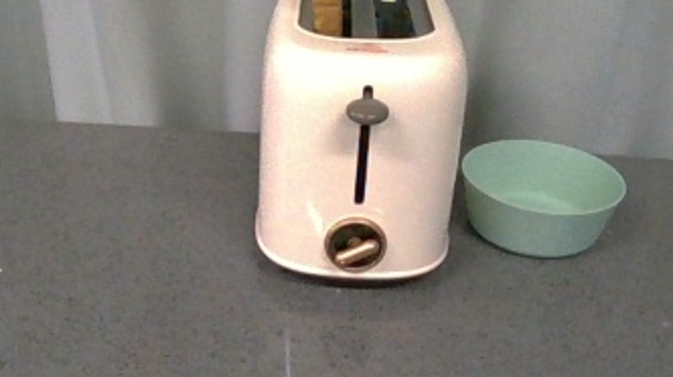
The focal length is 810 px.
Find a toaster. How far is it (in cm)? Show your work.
Position in the image: (361, 104)
Edge pixels: (262, 122), (461, 131)
Size in pixels = sqrt((461 - 262)^2 + (131 - 122)^2) = 199 px
Physical size ≈ 12.4 cm
Depth = focal length * physical size / size in pixels = 810 * 12.4 / 199 = 50.5 cm
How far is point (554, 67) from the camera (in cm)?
71.7
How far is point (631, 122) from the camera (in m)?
0.751
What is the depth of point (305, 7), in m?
0.563
